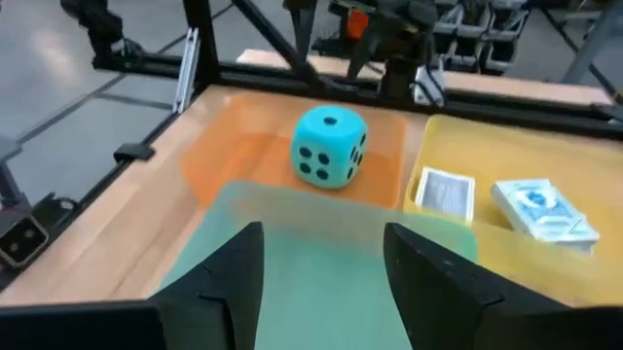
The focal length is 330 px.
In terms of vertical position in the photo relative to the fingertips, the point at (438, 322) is further down.
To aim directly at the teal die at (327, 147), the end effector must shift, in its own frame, down.
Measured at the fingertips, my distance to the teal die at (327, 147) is 0.296 meters.
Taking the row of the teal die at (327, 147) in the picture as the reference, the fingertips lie below it.
